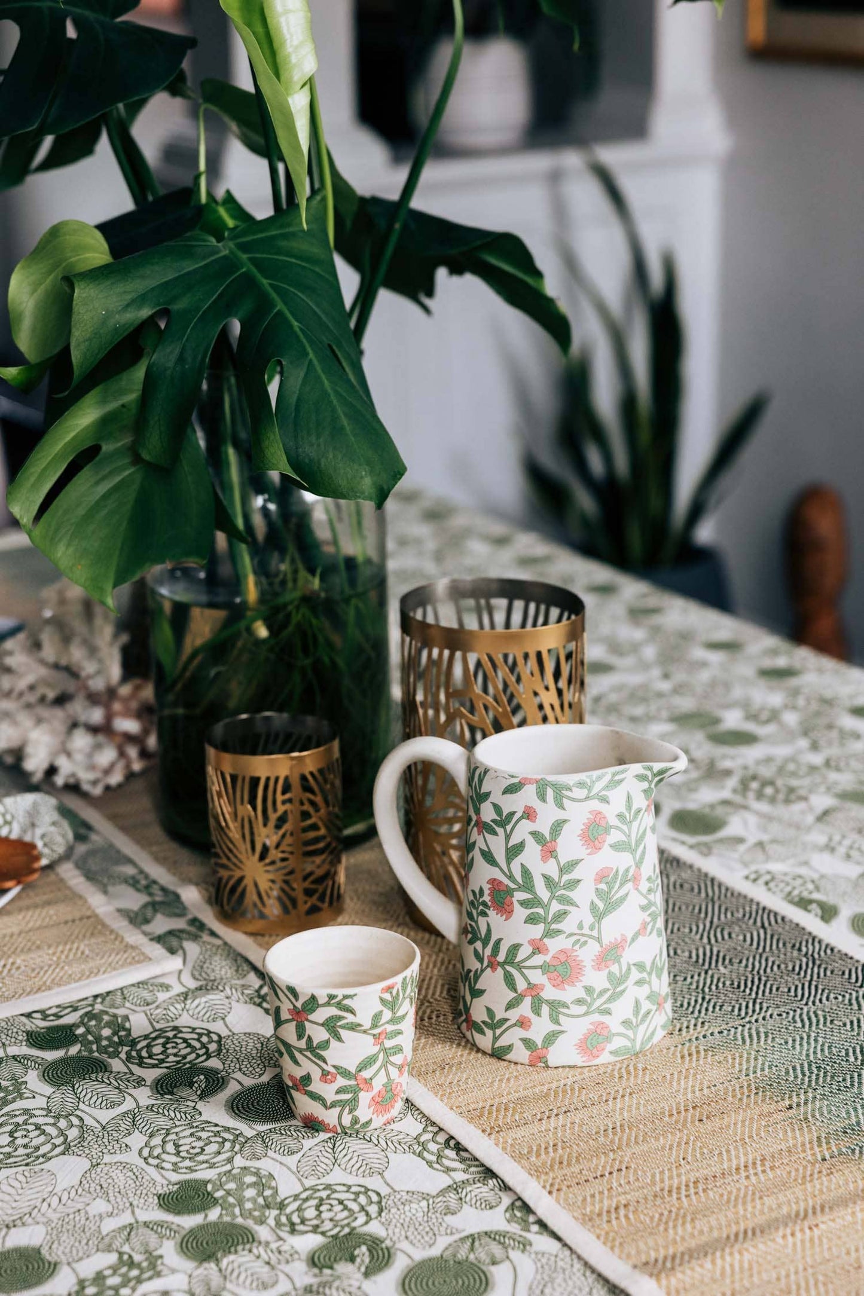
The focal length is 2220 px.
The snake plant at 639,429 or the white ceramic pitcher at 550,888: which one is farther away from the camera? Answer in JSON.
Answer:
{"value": "snake plant"}
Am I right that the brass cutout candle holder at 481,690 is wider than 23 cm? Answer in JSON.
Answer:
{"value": false}
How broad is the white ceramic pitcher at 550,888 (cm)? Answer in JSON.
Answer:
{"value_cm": 12.9}
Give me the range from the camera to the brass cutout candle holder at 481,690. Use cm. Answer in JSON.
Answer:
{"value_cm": 132.2}
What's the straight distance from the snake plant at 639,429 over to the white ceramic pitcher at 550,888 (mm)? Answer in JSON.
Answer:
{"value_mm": 1564}
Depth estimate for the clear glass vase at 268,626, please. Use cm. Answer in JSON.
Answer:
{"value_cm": 134.8}
